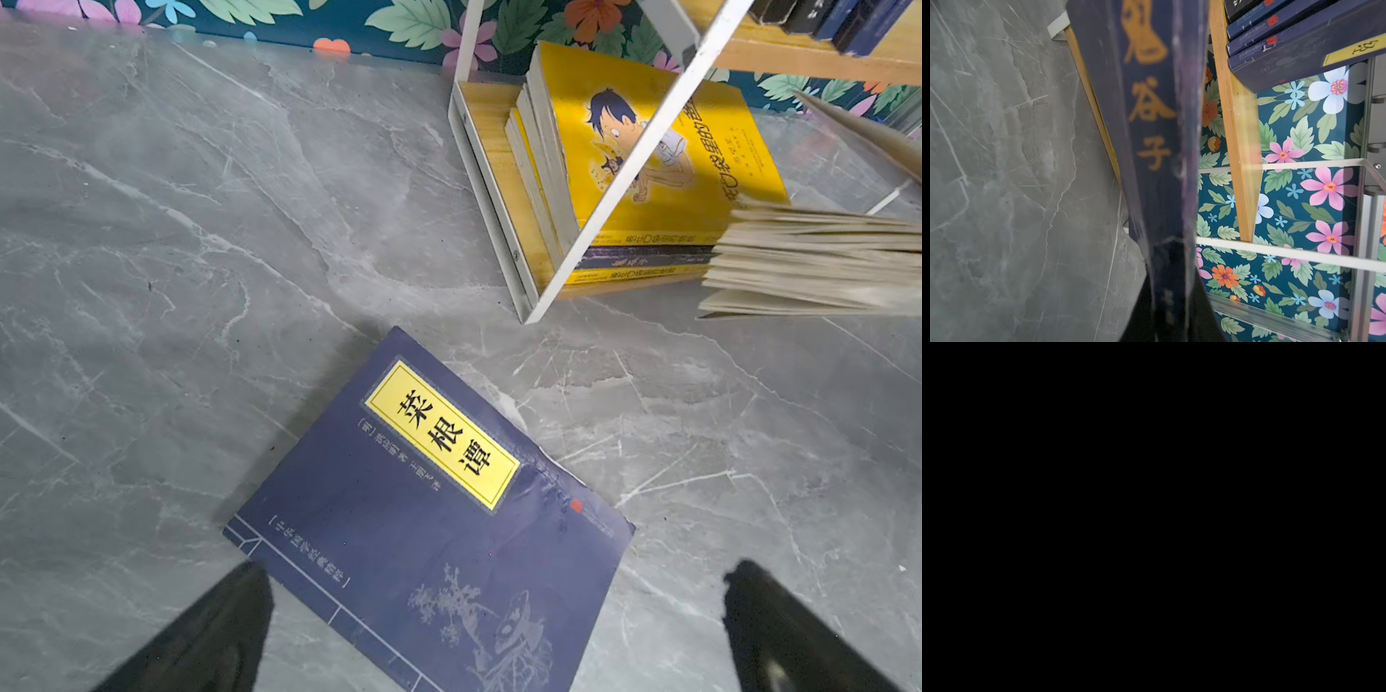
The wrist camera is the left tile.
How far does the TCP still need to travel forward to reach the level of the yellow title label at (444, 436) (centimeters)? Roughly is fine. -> About 15 cm.
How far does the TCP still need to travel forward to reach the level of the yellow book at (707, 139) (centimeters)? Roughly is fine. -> About 33 cm.
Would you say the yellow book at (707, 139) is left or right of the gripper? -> Right.
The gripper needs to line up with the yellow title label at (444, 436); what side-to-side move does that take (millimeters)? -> Left 30 mm.
